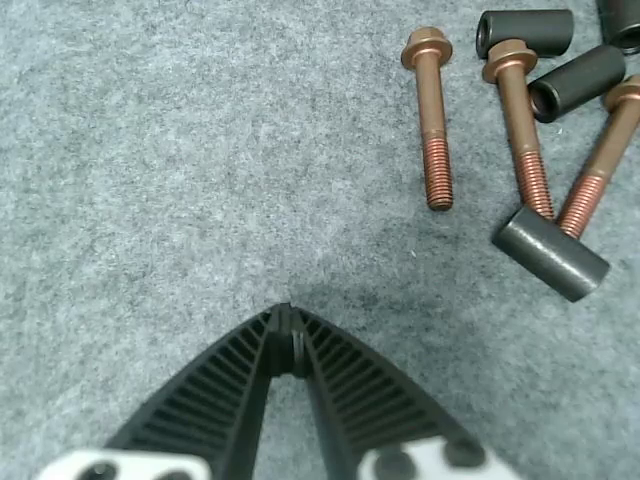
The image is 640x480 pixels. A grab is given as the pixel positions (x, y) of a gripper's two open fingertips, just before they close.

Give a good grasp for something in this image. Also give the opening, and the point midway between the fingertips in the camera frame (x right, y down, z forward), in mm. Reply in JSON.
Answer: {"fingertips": [[389, 129], [470, 121]], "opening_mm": 33, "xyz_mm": [45, -47, 184]}

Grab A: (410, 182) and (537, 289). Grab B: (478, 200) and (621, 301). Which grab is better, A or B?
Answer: B

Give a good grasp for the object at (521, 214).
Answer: [[479, 219], [604, 302]]

